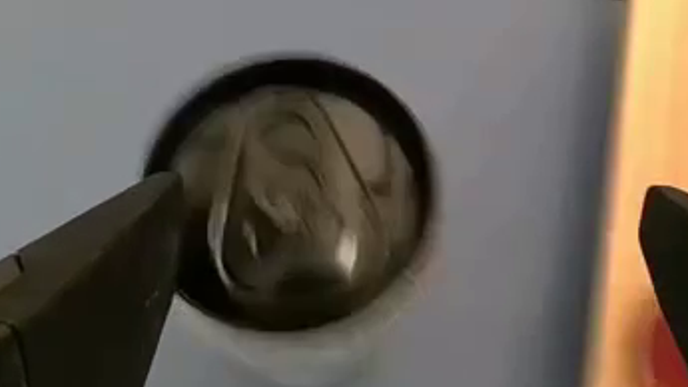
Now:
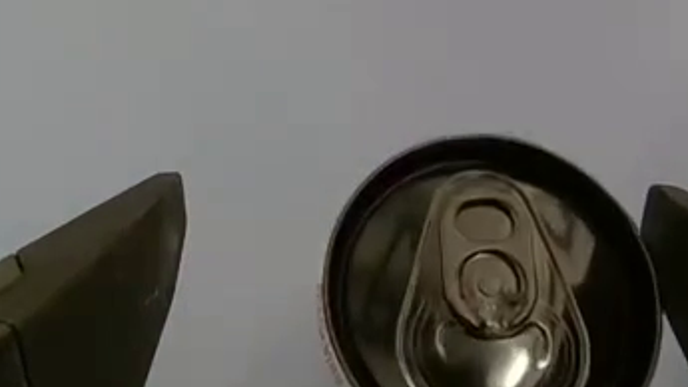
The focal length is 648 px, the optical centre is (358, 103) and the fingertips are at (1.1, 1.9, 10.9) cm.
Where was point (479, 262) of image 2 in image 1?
[283, 172]
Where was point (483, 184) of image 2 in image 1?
[283, 102]
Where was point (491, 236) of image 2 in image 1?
[293, 148]
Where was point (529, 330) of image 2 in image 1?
[332, 220]
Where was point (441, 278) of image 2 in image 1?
[251, 192]
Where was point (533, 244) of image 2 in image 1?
[330, 148]
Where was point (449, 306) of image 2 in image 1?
[262, 214]
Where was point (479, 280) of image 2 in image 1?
[284, 188]
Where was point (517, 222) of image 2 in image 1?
[315, 131]
